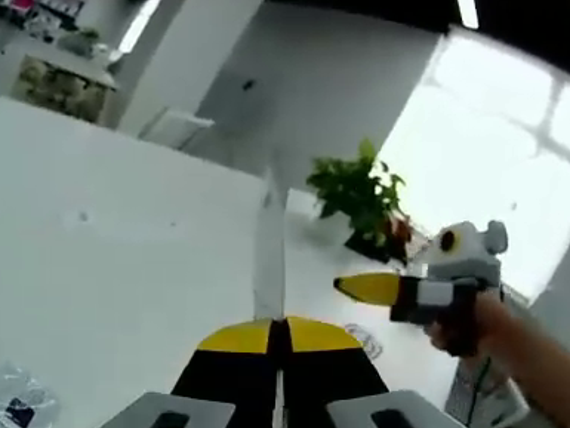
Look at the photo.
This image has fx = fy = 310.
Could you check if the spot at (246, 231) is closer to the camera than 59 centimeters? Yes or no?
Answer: No
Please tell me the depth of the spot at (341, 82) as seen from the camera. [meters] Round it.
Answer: Around 2.63 meters.
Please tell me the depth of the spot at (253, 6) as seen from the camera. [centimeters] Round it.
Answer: Roughly 243 centimeters from the viewpoint.
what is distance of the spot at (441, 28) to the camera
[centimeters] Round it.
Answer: Its depth is about 220 centimeters.
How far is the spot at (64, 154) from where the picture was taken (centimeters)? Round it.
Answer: I'd estimate 57 centimeters.
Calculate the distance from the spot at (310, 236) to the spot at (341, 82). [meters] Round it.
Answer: approx 2.05 meters
